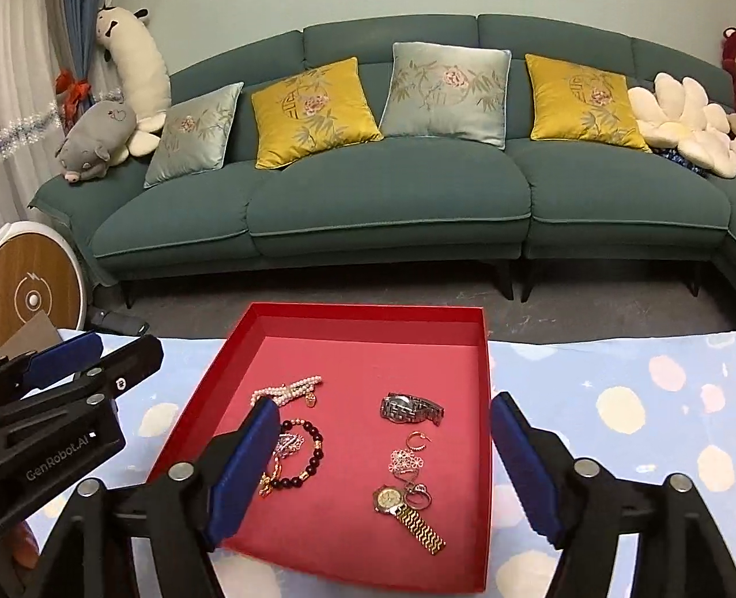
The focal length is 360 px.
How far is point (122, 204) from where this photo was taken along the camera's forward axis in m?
1.12

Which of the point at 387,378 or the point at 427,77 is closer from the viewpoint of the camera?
the point at 387,378

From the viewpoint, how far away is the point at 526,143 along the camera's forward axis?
940 mm

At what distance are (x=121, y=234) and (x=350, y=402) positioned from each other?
1074mm

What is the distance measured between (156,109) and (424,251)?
58.81 inches

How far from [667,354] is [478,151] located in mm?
779

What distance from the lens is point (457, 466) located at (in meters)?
0.24

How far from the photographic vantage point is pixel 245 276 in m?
1.29

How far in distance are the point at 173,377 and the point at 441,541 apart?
1.067 ft

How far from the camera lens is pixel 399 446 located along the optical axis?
0.871 feet

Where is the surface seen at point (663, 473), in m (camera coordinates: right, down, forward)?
(0.237, 0.141, 0.184)

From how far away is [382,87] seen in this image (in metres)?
1.11

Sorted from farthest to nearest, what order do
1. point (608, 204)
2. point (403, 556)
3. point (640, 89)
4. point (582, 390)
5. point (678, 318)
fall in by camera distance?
point (640, 89), point (678, 318), point (608, 204), point (582, 390), point (403, 556)

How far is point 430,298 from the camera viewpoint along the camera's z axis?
40.91 inches

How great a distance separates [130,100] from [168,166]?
25.30 inches

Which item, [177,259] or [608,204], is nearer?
[608,204]

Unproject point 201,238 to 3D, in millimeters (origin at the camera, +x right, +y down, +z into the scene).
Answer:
(-459, -166, 891)

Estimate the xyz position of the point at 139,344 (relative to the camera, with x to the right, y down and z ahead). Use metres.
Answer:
(-0.104, 0.020, 0.136)

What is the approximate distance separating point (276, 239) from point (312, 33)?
0.99m

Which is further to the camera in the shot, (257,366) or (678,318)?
(678,318)

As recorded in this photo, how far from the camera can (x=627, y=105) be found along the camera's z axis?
84.8 cm

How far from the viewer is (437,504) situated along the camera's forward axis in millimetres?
220

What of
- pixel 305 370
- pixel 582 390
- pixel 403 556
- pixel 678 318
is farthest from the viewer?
pixel 678 318
